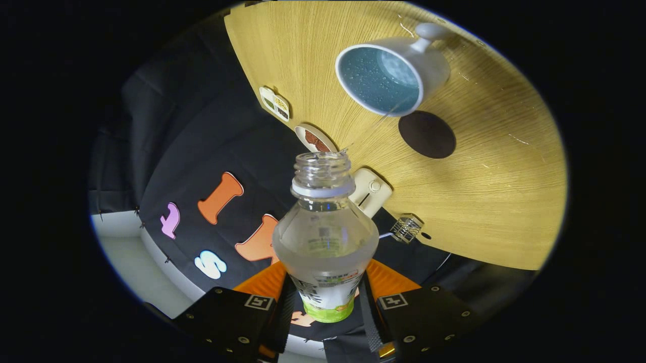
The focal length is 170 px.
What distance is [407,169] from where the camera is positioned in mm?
333

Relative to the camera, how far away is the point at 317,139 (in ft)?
1.667

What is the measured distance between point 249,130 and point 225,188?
0.363 metres

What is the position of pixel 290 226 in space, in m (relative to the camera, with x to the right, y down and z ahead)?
(-0.020, 0.024, 0.088)

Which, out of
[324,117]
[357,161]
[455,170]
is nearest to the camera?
[455,170]

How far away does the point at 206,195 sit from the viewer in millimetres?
706

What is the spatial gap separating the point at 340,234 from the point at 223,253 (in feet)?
2.989

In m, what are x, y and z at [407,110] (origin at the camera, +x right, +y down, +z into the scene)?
(0.064, -0.071, 0.107)

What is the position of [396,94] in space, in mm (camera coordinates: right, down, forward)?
(71, -111, 133)

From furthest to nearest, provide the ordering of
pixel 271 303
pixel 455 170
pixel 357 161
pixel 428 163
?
pixel 357 161 > pixel 428 163 > pixel 455 170 > pixel 271 303

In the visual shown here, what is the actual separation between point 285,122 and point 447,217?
683 millimetres

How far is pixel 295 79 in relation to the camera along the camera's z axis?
297mm

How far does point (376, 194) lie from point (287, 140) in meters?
0.535

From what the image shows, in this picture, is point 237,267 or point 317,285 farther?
point 237,267

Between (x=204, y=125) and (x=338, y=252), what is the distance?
1089 mm

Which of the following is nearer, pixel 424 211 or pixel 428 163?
pixel 428 163

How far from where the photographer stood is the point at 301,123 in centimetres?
51.0

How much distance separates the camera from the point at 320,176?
80 mm

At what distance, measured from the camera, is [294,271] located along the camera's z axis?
83mm

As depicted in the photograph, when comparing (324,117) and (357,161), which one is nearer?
(324,117)

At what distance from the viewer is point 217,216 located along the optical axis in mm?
703

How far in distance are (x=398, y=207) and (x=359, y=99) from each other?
49.1 cm

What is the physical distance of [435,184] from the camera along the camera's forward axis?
298 millimetres
